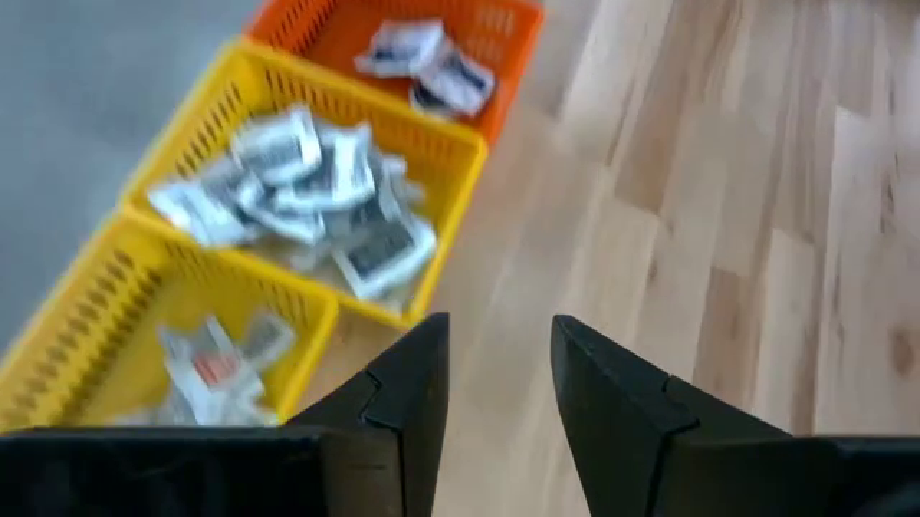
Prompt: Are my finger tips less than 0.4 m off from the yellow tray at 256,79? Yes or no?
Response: Yes

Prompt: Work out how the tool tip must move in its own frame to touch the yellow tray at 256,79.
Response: 0.130 m to the left, 0.064 m up, 0.189 m forward

